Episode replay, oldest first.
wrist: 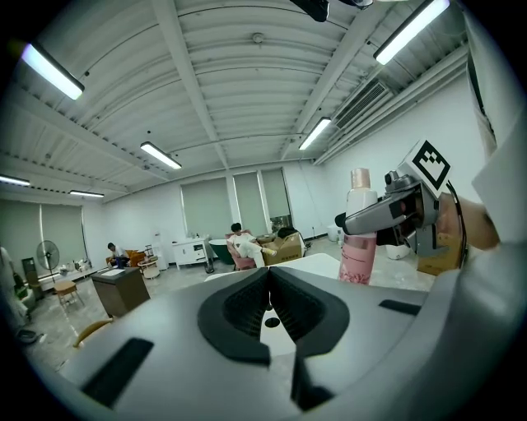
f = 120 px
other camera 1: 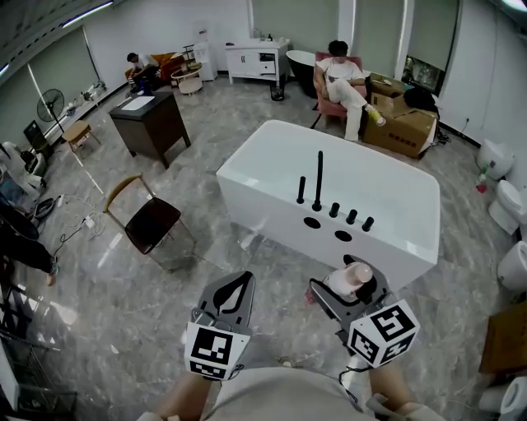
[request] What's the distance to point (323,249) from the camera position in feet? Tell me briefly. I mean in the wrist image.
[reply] Estimated at 9.6 ft.
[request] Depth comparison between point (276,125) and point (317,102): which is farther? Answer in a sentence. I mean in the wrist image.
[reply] Point (276,125) sits farther back.
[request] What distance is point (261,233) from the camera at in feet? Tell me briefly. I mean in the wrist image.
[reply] Roughly 12.7 ft.
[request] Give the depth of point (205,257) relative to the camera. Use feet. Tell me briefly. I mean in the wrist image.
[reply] About 9.9 ft.
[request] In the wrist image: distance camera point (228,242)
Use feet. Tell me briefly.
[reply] Somewhere near 8.4 ft.
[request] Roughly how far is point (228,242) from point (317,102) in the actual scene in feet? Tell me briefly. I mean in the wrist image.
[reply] Estimated: 9.9 ft.
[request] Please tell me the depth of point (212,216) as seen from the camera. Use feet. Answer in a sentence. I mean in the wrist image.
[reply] I'd say 12.0 ft.
